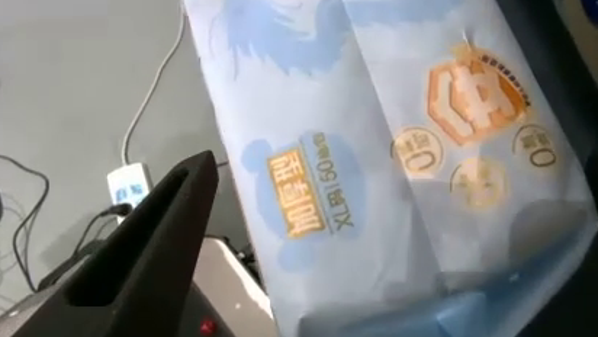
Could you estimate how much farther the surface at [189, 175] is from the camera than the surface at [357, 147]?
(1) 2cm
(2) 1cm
1
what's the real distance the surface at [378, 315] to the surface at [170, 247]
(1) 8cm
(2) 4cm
2
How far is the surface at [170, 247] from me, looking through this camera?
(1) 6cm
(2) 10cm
2
